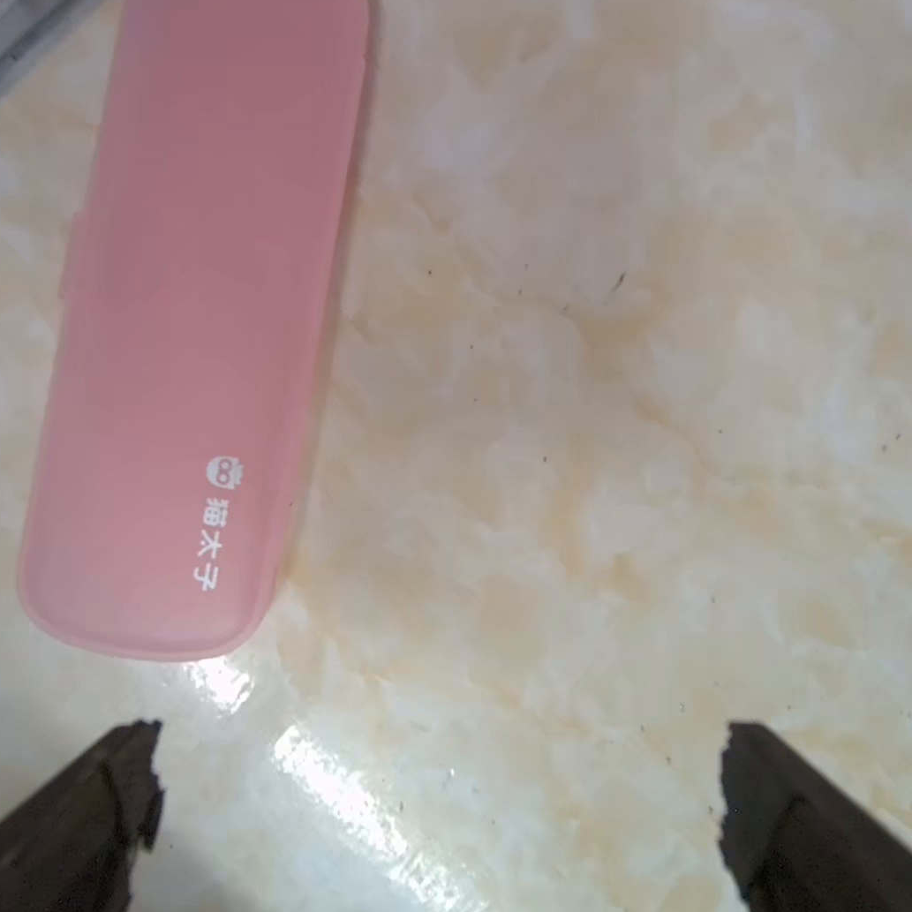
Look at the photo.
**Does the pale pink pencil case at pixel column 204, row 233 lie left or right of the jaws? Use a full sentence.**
The pale pink pencil case at pixel column 204, row 233 is positioned to the gripper's left.

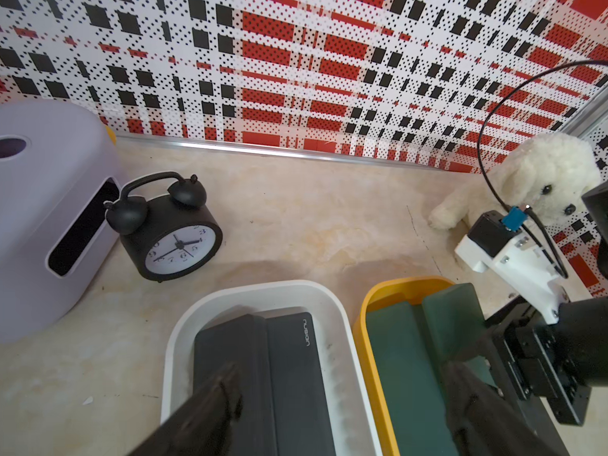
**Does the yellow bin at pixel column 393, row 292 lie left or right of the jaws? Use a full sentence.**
The yellow bin at pixel column 393, row 292 is positioned to the gripper's right.

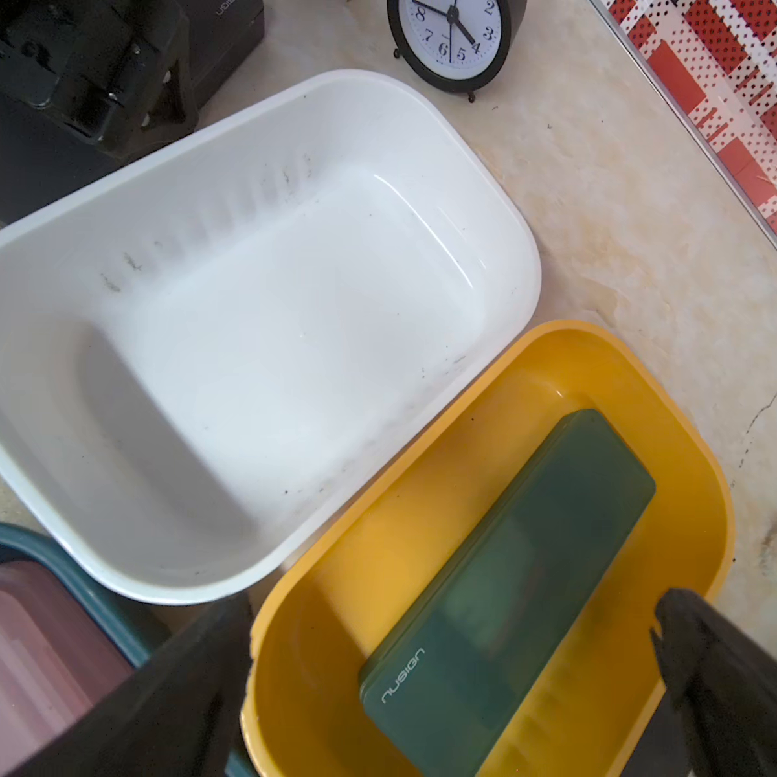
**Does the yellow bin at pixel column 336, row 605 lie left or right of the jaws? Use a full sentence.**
The yellow bin at pixel column 336, row 605 is positioned to the gripper's left.

